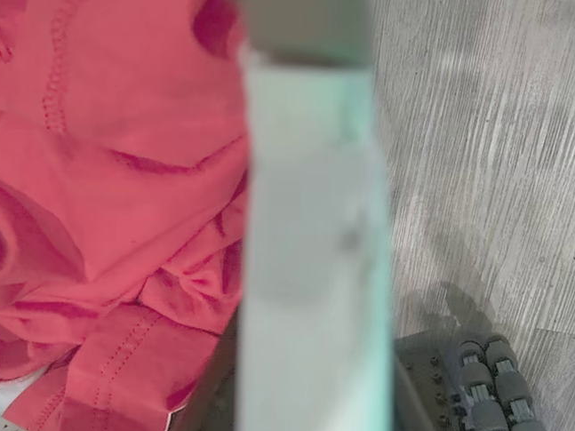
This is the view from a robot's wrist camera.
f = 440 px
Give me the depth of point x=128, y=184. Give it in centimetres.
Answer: Roughly 13 cm.
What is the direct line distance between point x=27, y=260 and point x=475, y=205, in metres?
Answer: The distance is about 0.32 m.
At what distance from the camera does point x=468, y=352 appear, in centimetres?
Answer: Roughly 37 cm.
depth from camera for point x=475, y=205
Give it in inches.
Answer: Somewhere near 14 in.
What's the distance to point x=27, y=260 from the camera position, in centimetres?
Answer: It's 15 cm away.
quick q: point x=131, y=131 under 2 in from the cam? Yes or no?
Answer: no
